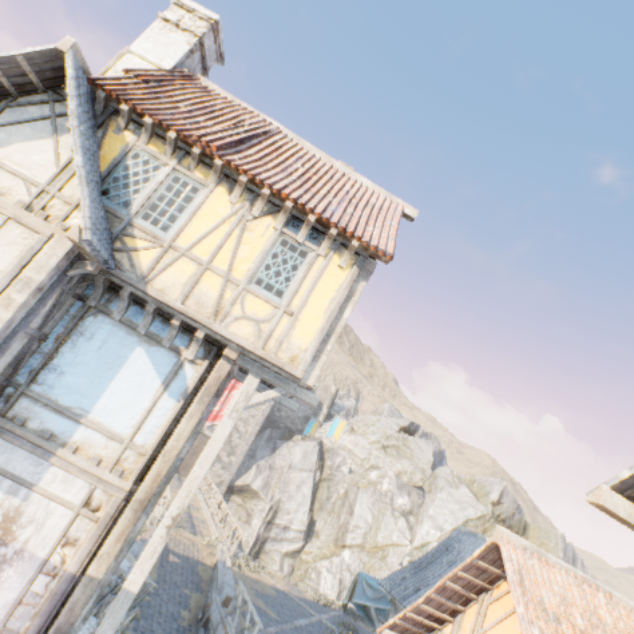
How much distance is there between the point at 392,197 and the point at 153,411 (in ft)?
26.5

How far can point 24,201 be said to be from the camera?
7639 millimetres

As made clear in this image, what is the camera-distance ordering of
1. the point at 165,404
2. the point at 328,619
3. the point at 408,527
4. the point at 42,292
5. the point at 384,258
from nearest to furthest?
the point at 42,292 < the point at 165,404 < the point at 384,258 < the point at 328,619 < the point at 408,527

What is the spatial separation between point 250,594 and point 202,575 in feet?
7.96

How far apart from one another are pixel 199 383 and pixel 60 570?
3520 millimetres

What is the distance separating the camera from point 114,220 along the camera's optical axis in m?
8.16

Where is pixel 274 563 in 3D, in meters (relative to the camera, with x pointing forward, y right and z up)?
(37.63, -3.46, -20.92)

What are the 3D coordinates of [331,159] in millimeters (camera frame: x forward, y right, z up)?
(11677, 414, 4373)

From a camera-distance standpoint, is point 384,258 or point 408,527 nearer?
point 384,258

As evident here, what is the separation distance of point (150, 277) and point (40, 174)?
262 cm

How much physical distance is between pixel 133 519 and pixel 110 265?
430cm

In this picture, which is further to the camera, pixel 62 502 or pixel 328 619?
pixel 328 619

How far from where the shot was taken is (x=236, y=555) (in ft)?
74.9

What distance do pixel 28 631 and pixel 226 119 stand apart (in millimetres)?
10336

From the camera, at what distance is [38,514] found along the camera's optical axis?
24.3 feet

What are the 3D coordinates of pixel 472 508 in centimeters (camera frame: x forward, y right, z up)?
(3685, 1355, -1650)

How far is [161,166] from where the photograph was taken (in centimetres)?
857

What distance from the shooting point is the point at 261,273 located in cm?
845

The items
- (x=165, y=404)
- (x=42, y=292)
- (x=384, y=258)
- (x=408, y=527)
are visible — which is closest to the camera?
(x=42, y=292)

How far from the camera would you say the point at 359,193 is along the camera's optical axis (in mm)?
11148

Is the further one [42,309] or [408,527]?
[408,527]

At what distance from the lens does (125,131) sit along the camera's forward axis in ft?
28.2

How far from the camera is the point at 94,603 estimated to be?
9.39m
